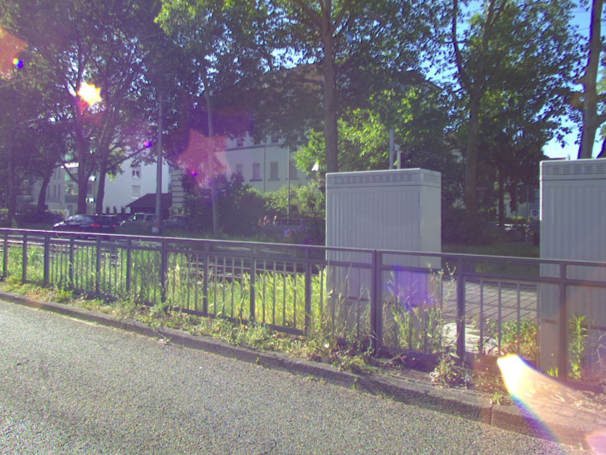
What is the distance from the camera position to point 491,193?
44048 mm

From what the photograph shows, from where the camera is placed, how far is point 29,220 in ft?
150

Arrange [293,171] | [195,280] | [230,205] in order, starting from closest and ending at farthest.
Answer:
[195,280], [230,205], [293,171]

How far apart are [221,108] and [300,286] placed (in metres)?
23.8

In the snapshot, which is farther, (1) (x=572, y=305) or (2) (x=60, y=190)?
(2) (x=60, y=190)

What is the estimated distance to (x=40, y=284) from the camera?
7.83m

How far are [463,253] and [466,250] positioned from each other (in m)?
0.05

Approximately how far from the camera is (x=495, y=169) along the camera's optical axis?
144ft

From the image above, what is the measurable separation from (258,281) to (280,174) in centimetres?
4010

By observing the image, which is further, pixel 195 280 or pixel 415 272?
pixel 195 280

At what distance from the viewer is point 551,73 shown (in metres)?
23.8

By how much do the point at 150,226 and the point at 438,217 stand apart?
33.1 meters

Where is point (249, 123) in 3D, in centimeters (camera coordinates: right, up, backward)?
(-406, 758, -3892)

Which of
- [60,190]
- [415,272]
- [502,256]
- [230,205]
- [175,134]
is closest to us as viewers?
[502,256]

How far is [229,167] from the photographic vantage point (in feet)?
178

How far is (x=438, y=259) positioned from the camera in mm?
5070

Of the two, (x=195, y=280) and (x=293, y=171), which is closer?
(x=195, y=280)

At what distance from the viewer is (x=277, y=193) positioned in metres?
50.9

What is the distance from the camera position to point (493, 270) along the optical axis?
414 centimetres

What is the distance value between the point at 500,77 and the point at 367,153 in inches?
856

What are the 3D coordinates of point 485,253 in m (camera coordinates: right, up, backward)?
(1.37, -0.18, -4.18)

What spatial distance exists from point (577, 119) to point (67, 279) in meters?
21.8

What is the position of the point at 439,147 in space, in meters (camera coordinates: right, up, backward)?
(9.43, 5.48, -37.75)
